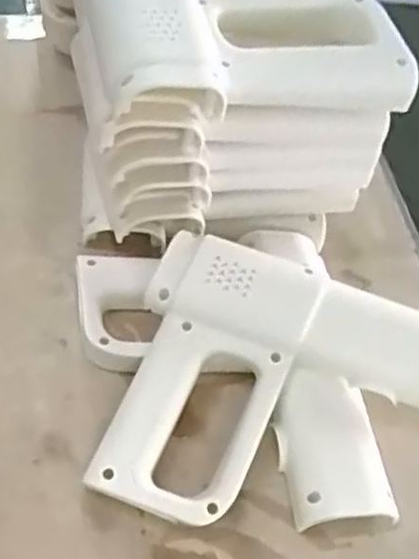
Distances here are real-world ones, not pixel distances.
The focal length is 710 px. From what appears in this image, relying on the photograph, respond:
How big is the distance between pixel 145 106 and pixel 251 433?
0.202 metres

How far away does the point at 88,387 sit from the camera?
46.0 centimetres

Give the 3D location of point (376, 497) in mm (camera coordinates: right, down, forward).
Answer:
(96, 127, 422)

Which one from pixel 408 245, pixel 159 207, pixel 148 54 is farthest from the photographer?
pixel 408 245

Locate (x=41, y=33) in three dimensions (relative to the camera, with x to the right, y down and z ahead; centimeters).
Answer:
(-15.8, -23.1, 65.5)

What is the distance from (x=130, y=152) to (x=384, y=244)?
221 mm

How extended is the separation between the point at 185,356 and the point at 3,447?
127 millimetres

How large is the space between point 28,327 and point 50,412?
6.5 centimetres

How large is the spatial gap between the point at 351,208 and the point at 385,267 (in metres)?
0.052

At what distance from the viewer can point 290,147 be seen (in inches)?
18.14

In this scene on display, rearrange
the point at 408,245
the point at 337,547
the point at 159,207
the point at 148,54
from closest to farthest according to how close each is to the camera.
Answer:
the point at 148,54 < the point at 337,547 < the point at 159,207 < the point at 408,245

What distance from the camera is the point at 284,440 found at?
0.444 meters

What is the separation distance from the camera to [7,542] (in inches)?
15.72

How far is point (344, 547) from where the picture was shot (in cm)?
42.6

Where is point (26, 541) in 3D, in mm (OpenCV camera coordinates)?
(-107, 152, 402)

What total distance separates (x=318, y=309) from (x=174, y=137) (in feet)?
0.453

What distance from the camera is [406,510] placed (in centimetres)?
44.1

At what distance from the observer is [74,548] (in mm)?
404

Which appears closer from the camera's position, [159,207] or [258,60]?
[258,60]

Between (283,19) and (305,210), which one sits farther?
(305,210)

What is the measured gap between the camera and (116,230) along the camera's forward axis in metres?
0.494

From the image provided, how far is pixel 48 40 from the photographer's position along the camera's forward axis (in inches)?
24.89

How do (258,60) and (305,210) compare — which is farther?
(305,210)
